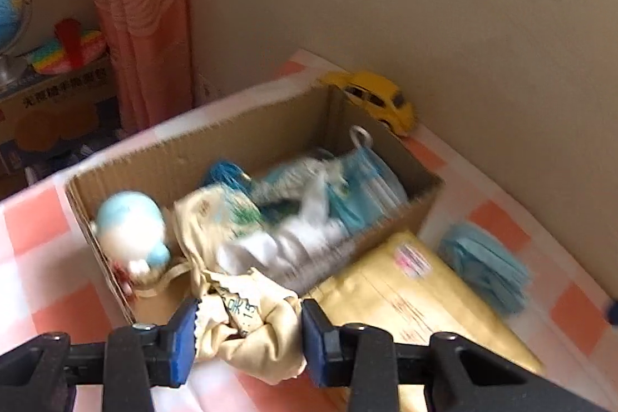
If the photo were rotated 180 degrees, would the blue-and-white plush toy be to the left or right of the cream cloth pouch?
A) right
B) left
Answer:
A
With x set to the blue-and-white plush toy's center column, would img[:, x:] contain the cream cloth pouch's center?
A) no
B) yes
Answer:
B
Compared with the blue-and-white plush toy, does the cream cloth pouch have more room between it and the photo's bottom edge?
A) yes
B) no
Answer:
B
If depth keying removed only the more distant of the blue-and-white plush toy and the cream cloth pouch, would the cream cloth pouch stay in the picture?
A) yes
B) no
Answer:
A
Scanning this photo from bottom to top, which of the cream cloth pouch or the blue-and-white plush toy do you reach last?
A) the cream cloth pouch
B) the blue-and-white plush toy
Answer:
B
